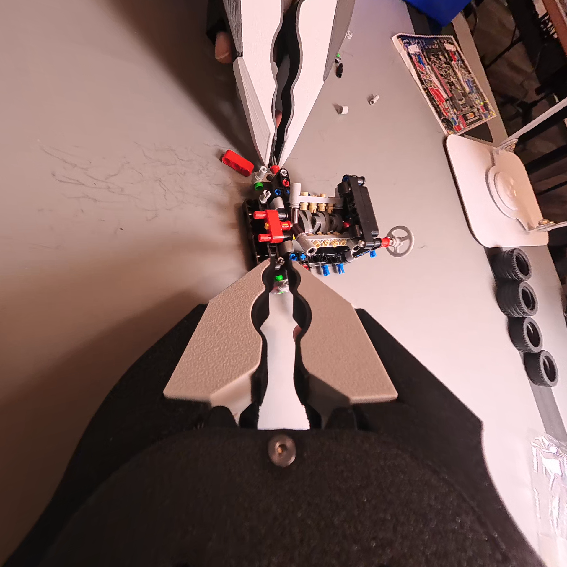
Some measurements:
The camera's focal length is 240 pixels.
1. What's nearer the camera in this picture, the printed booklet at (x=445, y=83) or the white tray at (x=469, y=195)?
The white tray.
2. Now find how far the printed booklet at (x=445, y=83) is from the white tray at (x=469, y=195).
19.8 cm.
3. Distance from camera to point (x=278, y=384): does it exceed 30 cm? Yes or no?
No.
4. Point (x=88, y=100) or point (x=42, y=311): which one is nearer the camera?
Point (x=42, y=311).
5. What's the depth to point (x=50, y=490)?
11.0 cm.
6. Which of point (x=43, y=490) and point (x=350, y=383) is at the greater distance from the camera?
Point (x=43, y=490).
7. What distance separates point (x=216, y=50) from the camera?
16.4 cm.
